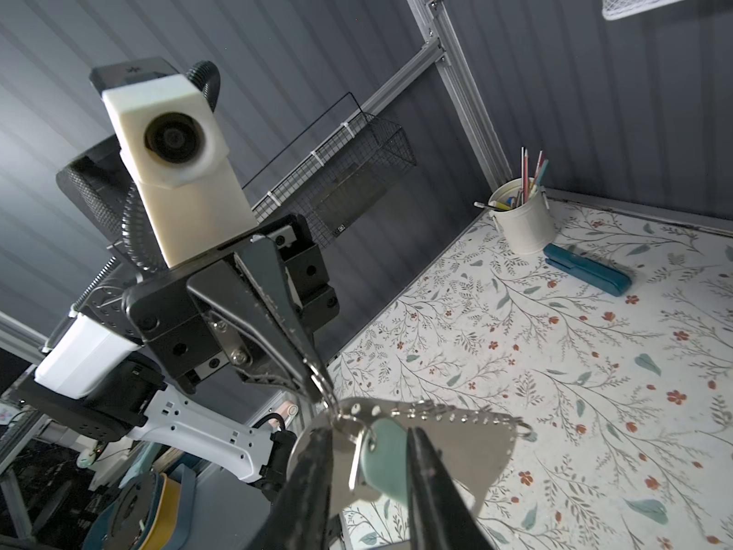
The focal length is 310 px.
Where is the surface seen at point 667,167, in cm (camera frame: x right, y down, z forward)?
(48.9, -16.4, 49.2)

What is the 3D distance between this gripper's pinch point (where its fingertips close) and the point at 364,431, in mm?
18

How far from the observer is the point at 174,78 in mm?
121

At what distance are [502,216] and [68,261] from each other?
2.755ft

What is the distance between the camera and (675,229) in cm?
48.8

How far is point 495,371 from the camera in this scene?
1.721 feet

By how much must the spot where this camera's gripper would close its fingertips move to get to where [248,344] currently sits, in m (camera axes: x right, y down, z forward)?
(-0.060, -0.015, 0.064)

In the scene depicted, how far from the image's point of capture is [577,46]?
1.559 ft

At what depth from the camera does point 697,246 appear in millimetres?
454

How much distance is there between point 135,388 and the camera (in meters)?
0.411

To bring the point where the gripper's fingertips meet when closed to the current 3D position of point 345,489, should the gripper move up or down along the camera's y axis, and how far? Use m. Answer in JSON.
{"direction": "down", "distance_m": 0.024}

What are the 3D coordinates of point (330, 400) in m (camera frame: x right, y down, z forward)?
(-0.014, 0.044, 0.117)

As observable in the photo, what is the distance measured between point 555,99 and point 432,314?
463 mm

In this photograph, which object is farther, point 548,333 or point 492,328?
point 492,328

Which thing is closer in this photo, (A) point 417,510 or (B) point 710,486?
(A) point 417,510

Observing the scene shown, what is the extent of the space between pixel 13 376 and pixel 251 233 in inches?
34.80

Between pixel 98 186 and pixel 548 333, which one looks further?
pixel 548 333

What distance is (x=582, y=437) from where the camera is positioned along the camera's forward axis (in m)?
0.398

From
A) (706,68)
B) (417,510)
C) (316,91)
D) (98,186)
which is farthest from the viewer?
(316,91)

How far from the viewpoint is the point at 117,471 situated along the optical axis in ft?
3.564

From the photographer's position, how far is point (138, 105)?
0.109 meters

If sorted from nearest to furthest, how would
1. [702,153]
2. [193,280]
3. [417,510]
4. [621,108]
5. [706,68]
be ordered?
[417,510] → [193,280] → [706,68] → [702,153] → [621,108]

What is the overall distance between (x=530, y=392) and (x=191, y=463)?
892 mm

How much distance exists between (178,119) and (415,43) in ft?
2.338

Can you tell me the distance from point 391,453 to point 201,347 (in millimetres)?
117

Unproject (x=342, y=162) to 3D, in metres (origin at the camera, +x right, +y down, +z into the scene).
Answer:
(-0.055, -0.238, 0.691)

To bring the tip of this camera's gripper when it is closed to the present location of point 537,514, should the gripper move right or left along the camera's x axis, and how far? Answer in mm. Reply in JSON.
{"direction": "right", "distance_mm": 209}
